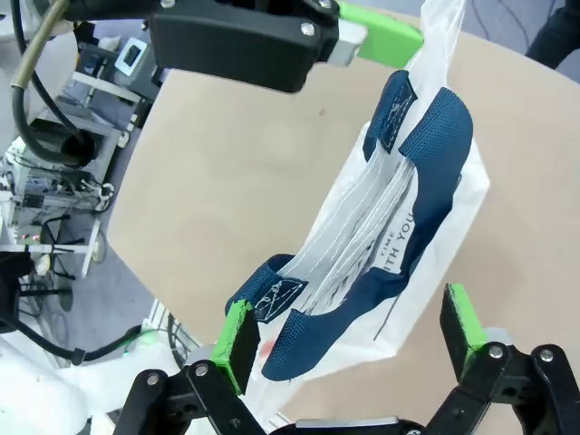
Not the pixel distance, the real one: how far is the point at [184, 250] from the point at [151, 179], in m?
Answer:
~0.141 m
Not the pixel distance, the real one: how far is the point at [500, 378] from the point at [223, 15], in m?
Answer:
~0.139 m
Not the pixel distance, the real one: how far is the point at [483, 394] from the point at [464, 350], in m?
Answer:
~0.026 m
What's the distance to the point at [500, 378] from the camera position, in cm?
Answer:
~7.0 cm
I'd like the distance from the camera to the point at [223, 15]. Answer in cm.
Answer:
~9.3 cm
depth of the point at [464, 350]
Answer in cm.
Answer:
~9.1 cm
